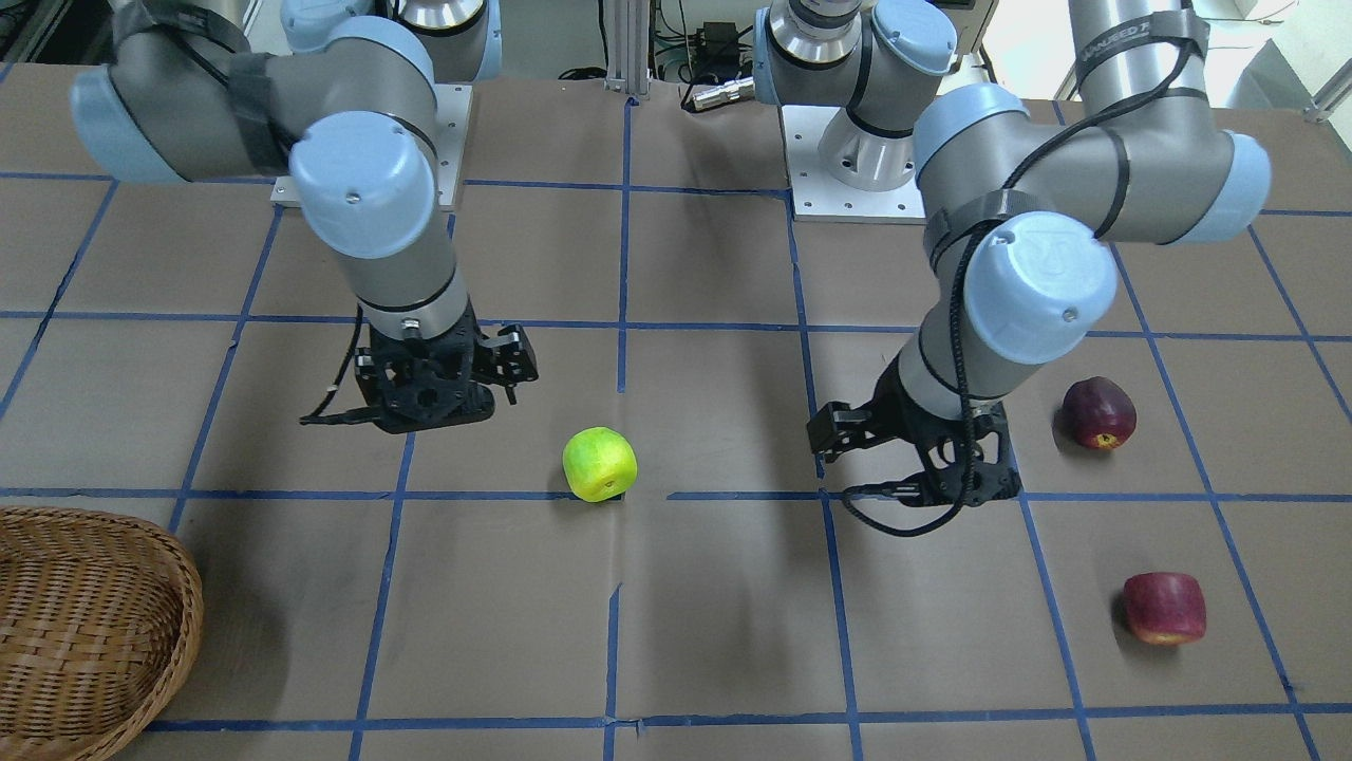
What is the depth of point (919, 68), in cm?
93.2
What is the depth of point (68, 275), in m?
0.96
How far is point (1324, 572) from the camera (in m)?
0.84
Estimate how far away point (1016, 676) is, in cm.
77.1
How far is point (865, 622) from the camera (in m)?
0.80
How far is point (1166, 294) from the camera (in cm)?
104.0
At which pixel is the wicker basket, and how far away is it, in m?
(101, 614), 0.743 m
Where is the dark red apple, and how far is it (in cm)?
(1093, 412), 86.5 cm
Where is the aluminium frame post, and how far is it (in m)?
(628, 20), 1.088 m
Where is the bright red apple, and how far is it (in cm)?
(1159, 608), 75.6 cm
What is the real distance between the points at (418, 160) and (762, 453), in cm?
55.6
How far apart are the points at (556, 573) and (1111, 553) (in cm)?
63.3
